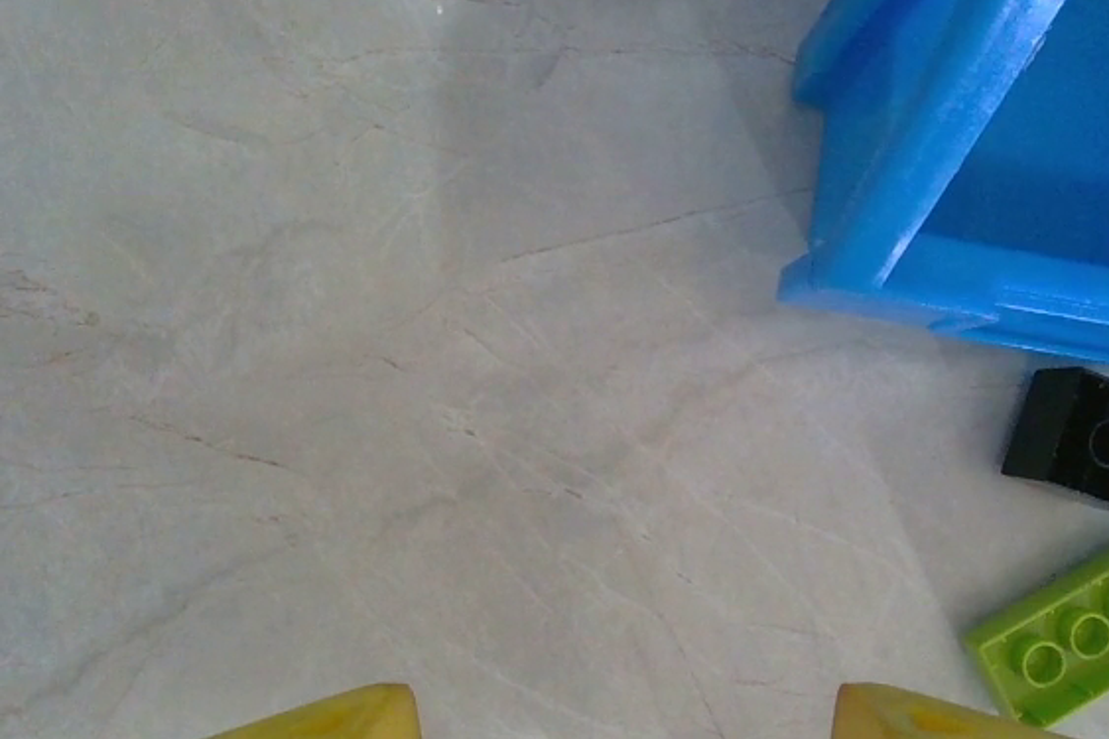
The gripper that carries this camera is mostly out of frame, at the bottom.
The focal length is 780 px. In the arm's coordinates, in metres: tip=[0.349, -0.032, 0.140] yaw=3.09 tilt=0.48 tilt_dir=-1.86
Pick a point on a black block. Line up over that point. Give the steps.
Black block: at (1092, 436)
Spot straight below the gripper: (569, 566)
Offset right in the image ≈ 0.136 m
Offset up in the image ≈ 0.034 m
Image right, in the arm's axes = (cos(yaw), sin(yaw)) = (cos(3.09), sin(3.09)) = (-0.999, 0.052)
Image up, in the arm's axes = (-sin(yaw), cos(yaw)) = (-0.052, -0.999)
Move = offset right × image right + offset up × image up = 0.136 × (-0.999, 0.052) + 0.034 × (-0.052, -0.999) = (-0.138, -0.027) m
Target = tip + move = (0.349, -0.032) + (-0.138, -0.027) = (0.211, -0.059) m
Length of the move = √((-0.138)² + (-0.027)²) = 0.141 m
Lined up before moving (within 0.02 m)? 0.141 ≥ 0.02, so no
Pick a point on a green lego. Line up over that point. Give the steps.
Green lego: at (1096, 627)
Spot straight below the gripper: (569, 566)
Offset right in the image ≈ 0.149 m
Offset up in the image ≈ -0.020 m
Image right, in the arm's axes = (cos(yaw), sin(yaw)) = (cos(3.09), sin(3.09)) = (-0.999, 0.052)
Image up, in the arm's axes = (-sin(yaw), cos(yaw)) = (-0.052, -0.999)
Move = offset right × image right + offset up × image up = 0.149 × (-0.999, 0.052) + (-0.020) × (-0.052, -0.999) = (-0.148, 0.028) m
Target = tip + move = (0.349, -0.032) + (-0.148, 0.028) = (0.201, -0.004) m
Length of the move = √((-0.148)² + 0.028²) = 0.151 m
Lined up before moving (within 0.02 m)? 0.151 ≥ 0.02, so no
